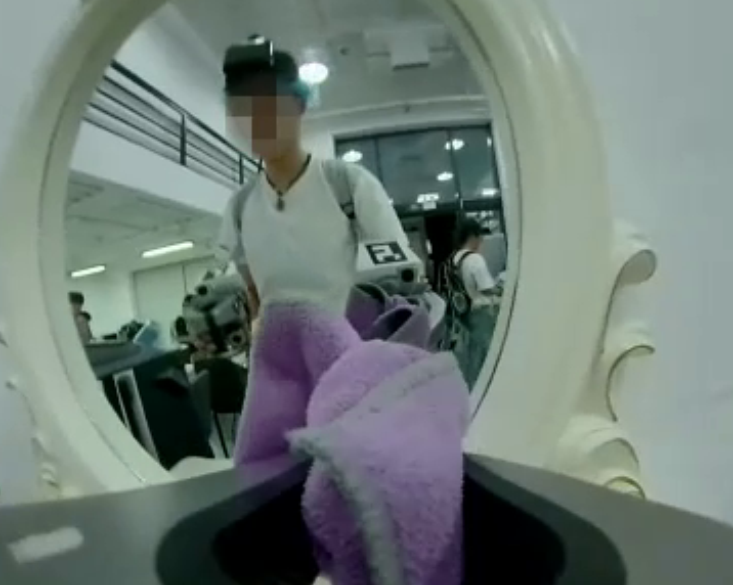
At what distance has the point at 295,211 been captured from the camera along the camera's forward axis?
2.268ft

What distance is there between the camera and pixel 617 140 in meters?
0.153

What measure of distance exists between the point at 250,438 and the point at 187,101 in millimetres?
4740

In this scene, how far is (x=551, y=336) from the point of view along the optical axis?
0.173m

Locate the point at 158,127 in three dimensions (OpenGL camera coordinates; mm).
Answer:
(-2395, 1883, -3011)

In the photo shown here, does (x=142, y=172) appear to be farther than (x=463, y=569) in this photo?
Yes

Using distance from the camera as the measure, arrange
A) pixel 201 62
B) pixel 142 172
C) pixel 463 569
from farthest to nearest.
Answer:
pixel 201 62
pixel 142 172
pixel 463 569

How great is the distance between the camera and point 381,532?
0.226 ft

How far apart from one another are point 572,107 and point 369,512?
0.761 ft

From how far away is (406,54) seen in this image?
4251mm

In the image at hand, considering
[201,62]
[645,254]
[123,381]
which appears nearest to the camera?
[645,254]

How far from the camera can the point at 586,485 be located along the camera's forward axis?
0.207ft

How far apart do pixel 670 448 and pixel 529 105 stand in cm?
27.7

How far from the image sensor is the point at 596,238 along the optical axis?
0.158 metres

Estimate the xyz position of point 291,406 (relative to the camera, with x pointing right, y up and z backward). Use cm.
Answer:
(-3.0, -4.4, -11.6)

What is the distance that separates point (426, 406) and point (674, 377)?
21.2cm

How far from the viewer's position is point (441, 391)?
0.099 metres

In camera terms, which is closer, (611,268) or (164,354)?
(611,268)

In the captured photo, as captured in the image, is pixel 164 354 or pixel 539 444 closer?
pixel 539 444

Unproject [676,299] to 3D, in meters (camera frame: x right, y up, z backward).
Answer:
(0.214, -0.003, -0.155)

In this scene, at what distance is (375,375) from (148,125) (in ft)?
13.522

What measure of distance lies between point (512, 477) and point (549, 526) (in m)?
0.025

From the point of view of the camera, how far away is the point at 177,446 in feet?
2.906
